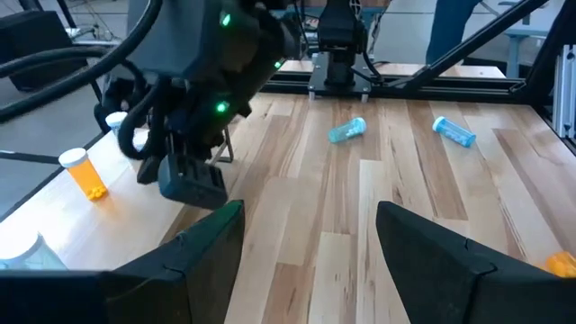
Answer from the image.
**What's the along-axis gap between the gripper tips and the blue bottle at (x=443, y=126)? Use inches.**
14.8 in

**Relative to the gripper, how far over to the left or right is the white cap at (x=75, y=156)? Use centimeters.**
24.6 cm left

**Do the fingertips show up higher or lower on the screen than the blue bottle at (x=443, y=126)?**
lower

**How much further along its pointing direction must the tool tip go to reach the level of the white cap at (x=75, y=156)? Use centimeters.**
20.3 cm

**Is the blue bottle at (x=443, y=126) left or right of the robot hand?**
right

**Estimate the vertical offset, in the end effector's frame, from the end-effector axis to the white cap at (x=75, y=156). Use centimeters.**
4.4 cm down

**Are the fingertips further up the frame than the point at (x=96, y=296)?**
yes

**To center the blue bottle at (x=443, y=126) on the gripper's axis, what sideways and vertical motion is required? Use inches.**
9.5 in right, then 1.9 in down

